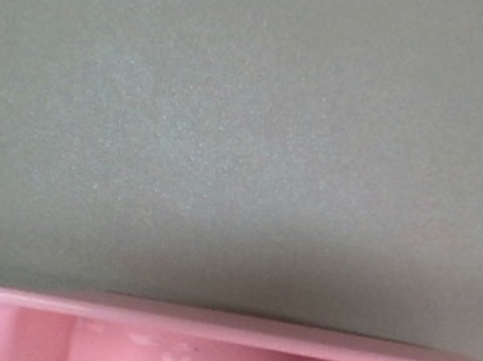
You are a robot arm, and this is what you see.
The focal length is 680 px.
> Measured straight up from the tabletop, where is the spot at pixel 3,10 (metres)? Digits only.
0.000
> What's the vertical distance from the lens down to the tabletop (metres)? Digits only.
0.225
